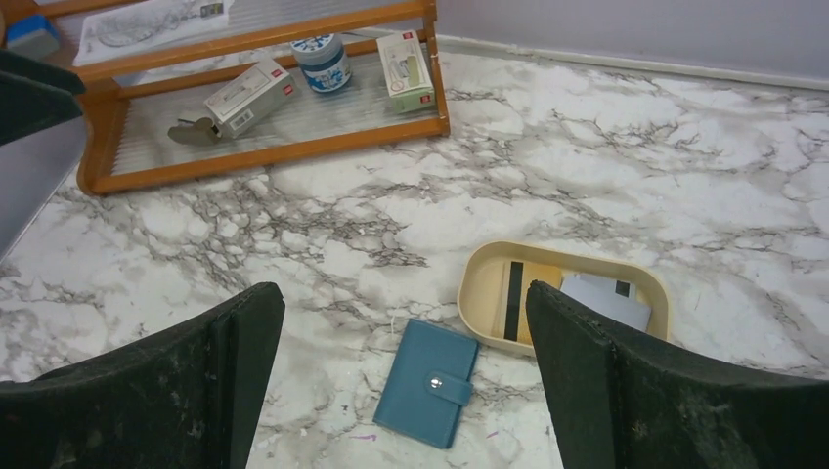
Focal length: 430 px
**Question:** How much space is there between your fingertips and the tan oval tray @ x=482, y=283?
**Answer:** ~12.1 in.

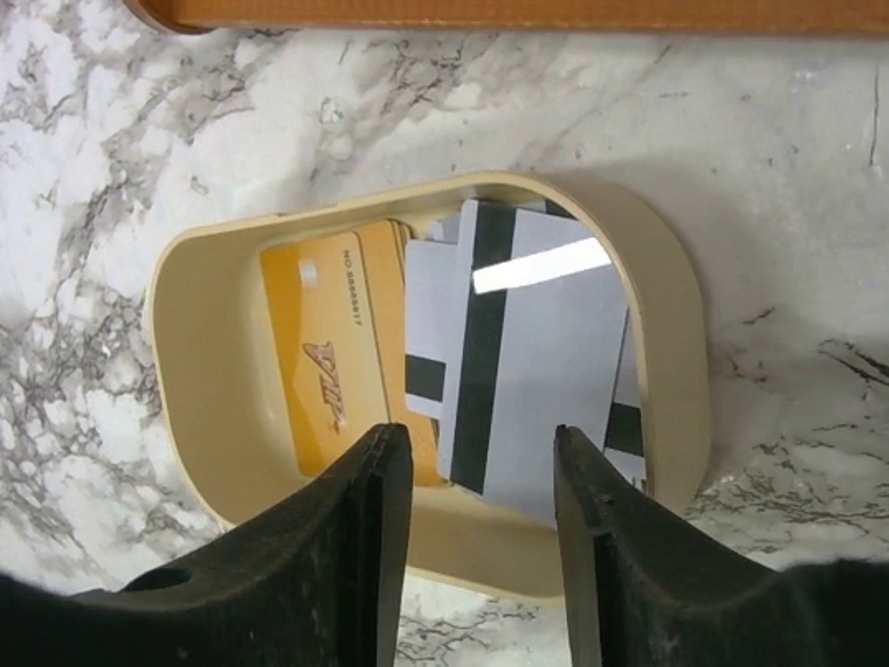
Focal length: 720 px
**Question:** How much space is there between your fingertips and the yellow-orange card @ x=313, y=269?
**Answer:** ~4.8 in.

